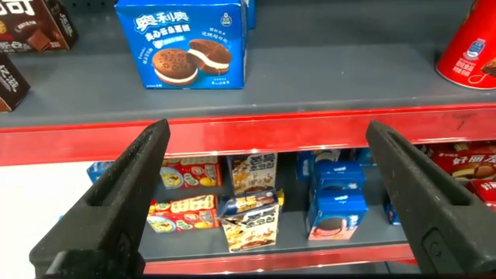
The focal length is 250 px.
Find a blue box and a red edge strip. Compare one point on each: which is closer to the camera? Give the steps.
Blue box: pixel (184, 33), depth ≈ 23.1 cm
Red edge strip: pixel (302, 131), depth ≈ 25.6 cm
Depths: 23.1 < 25.6
Closer to the camera: blue box
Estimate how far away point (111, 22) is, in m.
0.406
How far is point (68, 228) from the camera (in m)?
0.071
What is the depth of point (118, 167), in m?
0.092
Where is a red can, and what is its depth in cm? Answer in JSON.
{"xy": [466, 65], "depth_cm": 26.1}
